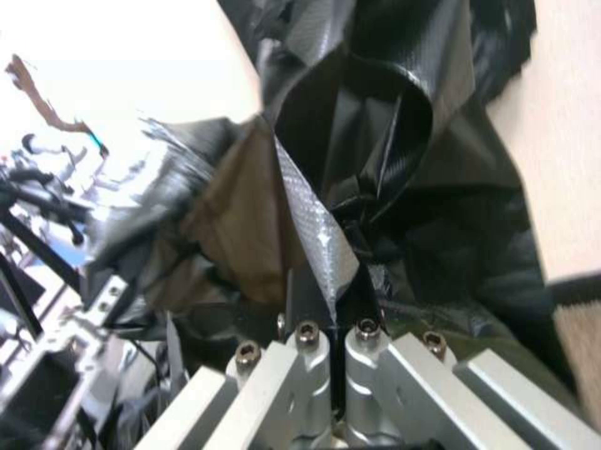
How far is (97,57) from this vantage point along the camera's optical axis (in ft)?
1.722

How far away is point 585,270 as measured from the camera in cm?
55.9

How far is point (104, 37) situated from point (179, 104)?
13.8 centimetres

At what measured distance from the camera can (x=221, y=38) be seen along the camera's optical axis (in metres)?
0.459

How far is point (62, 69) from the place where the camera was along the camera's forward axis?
0.556 m

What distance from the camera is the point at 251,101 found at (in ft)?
1.663

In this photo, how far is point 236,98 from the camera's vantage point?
0.510m

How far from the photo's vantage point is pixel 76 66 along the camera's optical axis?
545 millimetres

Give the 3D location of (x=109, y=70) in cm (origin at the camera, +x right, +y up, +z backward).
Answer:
(-33.9, 21.0, -53.4)

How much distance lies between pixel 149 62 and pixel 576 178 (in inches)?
27.72

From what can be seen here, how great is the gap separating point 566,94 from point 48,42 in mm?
825

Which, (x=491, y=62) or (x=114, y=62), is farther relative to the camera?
(x=114, y=62)

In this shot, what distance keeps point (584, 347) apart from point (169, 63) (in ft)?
2.579

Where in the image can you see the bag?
(376, 131)

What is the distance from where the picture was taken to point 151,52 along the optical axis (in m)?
0.497

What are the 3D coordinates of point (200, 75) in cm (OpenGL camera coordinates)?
(-16.6, 19.0, -50.0)
